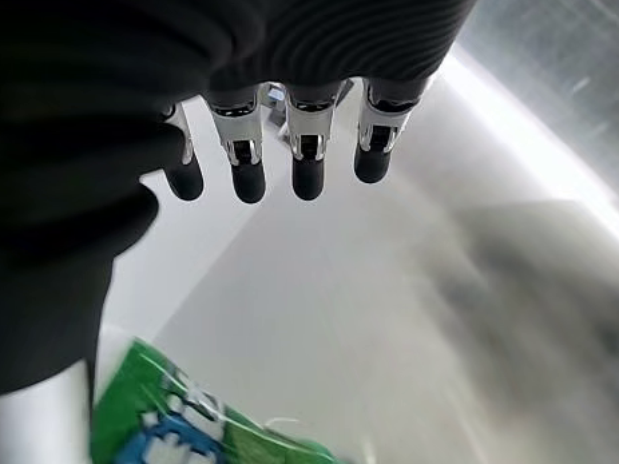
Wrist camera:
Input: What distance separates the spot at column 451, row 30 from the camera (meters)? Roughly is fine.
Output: 0.07 meters
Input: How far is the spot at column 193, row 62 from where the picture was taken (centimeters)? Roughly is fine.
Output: 6 centimeters
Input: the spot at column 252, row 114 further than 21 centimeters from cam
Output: nope
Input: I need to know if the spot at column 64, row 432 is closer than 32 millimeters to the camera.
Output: nope
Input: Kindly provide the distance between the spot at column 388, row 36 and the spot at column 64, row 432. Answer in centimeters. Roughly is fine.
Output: 9 centimeters
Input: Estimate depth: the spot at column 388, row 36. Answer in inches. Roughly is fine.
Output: 3 inches
